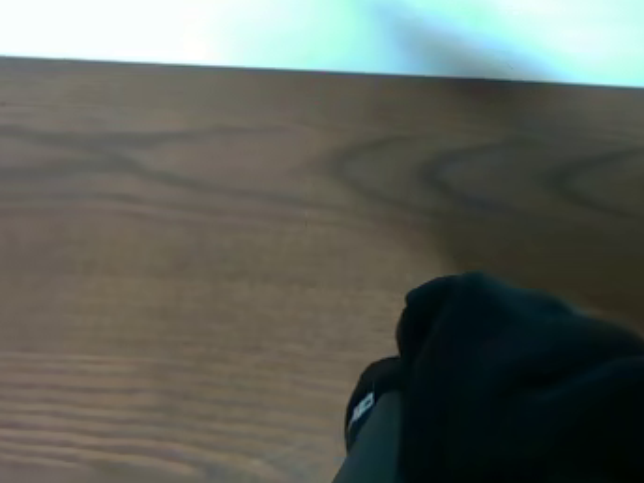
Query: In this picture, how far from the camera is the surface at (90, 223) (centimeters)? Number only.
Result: 54.9
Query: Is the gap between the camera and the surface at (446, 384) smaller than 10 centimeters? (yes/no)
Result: Yes
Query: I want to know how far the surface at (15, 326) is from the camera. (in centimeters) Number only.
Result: 52.3
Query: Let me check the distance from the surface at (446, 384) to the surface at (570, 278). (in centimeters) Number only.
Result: 43.6
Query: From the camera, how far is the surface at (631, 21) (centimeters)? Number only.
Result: 46.0
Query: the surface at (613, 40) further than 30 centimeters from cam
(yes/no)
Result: Yes
